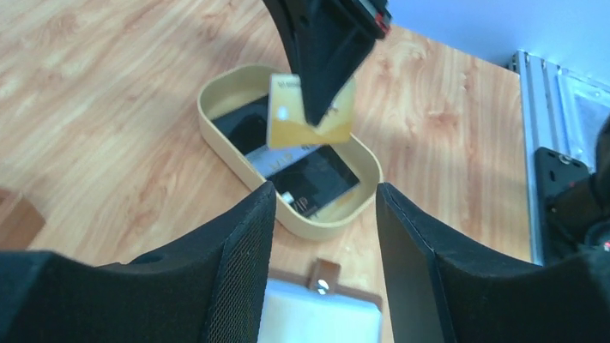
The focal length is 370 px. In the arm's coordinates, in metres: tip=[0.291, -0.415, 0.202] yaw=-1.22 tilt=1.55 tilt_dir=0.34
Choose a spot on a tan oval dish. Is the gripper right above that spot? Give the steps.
Tan oval dish: at (240, 86)
Where the gripper would land: (279, 300)
Gap right in the picture ≈ -0.061 m
Gap up in the picture ≈ 0.211 m
Picture right, in the arm's axes = (cos(yaw), sin(yaw)) = (cos(-1.22), sin(-1.22)) = (0.344, -0.939)
Picture up, in the arm's axes = (-sin(yaw), cos(yaw)) = (0.939, 0.344)
Move = gap right × picture right + gap up × picture up = -0.061 × (0.344, -0.939) + 0.211 × (0.939, 0.344) = (0.177, 0.130) m
Target = tip + move = (0.291, -0.415) + (0.177, 0.130) = (0.468, -0.285) m
Length of the move = √(0.177² + 0.130²) = 0.220 m
Lined up (within 0.02 m)? 0.220 ≥ 0.02, so no
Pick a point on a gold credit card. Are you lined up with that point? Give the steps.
Gold credit card: at (291, 133)
Where the gripper would land: (279, 300)
Gap right in the picture ≈ -0.008 m (measured parallel to the ground, though from here the point appears right of the landing spot)
Gap up in the picture ≈ 0.103 m
Picture right, in the arm's axes = (cos(yaw), sin(yaw)) = (cos(-1.22), sin(-1.22)) = (0.344, -0.939)
Picture up, in the arm's axes = (-sin(yaw), cos(yaw)) = (0.939, 0.344)
Move = gap right × picture right + gap up × picture up = -0.008 × (0.344, -0.939) + 0.103 × (0.939, 0.344) = (0.094, 0.043) m
Target = tip + move = (0.291, -0.415) + (0.094, 0.043) = (0.385, -0.372) m
Length of the move = √(0.094² + 0.043²) = 0.103 m
Lined up (within 0.02 m)? 0.103 ≥ 0.02, so no
